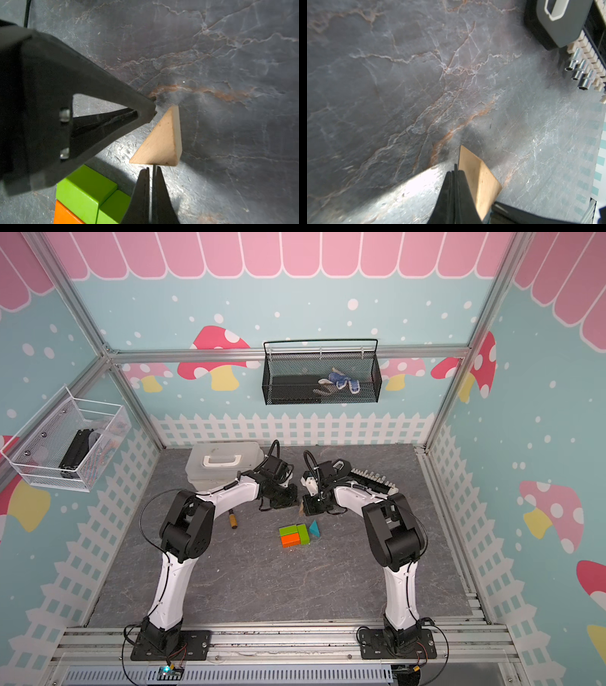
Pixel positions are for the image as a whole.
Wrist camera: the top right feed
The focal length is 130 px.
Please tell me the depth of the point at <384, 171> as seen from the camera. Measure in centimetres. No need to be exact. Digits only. 9
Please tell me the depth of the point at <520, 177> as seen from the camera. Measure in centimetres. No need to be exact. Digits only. 18
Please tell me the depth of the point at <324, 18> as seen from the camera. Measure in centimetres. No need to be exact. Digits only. 6
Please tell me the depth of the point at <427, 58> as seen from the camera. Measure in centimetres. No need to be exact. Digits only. 9
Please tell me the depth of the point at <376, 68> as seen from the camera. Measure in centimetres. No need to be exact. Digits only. 7
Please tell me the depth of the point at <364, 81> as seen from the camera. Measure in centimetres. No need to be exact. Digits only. 7
